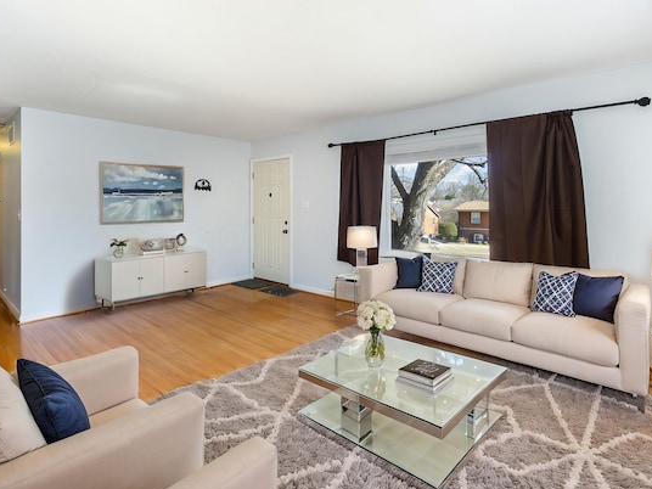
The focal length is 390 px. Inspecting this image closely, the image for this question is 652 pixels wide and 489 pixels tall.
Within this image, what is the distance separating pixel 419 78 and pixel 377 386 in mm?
2677

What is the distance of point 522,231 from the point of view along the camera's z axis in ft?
12.4

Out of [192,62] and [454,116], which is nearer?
[192,62]

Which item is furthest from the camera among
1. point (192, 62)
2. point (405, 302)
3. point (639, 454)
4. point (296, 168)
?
point (296, 168)

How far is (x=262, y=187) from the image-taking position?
6526 millimetres

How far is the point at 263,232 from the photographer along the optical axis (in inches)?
259

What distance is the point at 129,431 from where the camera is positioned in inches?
47.5

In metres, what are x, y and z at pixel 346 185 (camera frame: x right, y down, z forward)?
(0.26, -0.78, 5.16)

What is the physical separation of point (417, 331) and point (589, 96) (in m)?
2.56

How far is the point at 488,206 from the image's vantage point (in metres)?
4.09

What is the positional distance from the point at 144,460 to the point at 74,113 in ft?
15.5

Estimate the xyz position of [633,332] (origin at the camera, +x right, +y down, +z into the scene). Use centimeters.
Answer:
(194, 56, 249)

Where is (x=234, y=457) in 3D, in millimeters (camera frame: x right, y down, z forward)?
(-270, 627, 1130)

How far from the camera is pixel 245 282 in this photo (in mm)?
6479

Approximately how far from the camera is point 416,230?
4771 mm

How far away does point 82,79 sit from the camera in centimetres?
338

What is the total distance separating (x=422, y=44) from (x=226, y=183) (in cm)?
430

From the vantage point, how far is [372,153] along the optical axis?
4.88 meters

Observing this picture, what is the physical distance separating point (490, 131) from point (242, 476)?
385 cm

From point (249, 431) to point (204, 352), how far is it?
1409 millimetres

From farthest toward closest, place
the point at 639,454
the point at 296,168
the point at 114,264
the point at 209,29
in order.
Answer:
the point at 296,168, the point at 114,264, the point at 209,29, the point at 639,454

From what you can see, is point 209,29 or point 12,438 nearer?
point 12,438

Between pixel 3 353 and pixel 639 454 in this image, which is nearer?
pixel 639 454
